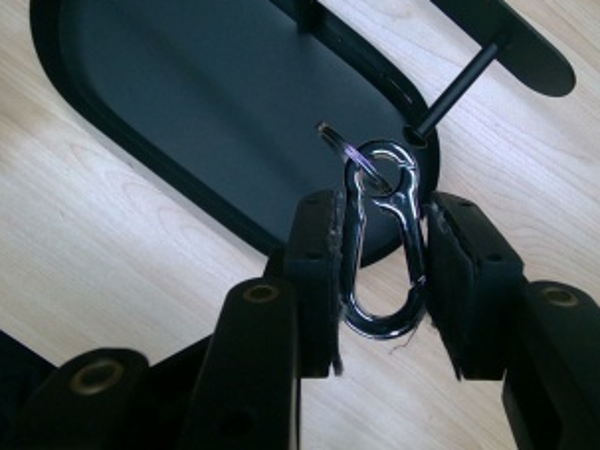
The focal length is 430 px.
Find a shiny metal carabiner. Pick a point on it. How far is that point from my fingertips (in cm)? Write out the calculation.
Where the fingertips would meet: at (381, 237), depth ≈ 11.2 cm
Shiny metal carabiner: at (397, 201), depth ≈ 10.7 cm
Forward = object depth − fingertip depth = 10.7 − 11.2 = -0.5 cm
Right of the fingertips ≈ 0.3 cm
Down from the fingertips ≈ -0.9 cm
Distance = √(forward² + right² + down²) = √((-0.5)² + 0.3² + (-0.9)²) = 1.1 cm
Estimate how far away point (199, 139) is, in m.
0.311
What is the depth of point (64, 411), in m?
0.051
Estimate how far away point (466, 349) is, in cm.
8.0
